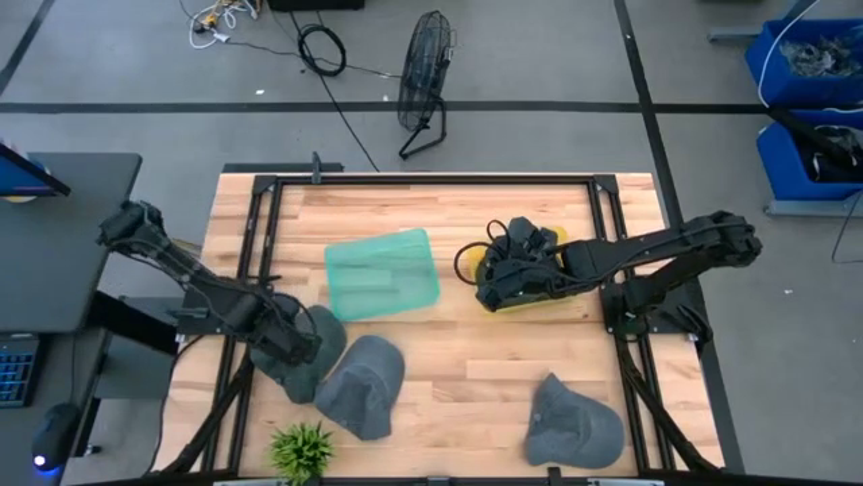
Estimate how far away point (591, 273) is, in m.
0.661
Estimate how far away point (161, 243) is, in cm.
68.1
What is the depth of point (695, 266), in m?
0.757
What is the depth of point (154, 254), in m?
0.676
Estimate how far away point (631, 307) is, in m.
0.908
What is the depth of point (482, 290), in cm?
79.1
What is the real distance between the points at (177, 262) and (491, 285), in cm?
53.0
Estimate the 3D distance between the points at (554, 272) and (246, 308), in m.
0.502
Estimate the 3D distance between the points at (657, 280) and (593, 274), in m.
0.278
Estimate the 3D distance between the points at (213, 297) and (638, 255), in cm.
67.2
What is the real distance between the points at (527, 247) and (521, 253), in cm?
5.8
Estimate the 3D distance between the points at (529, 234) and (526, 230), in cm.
0.9
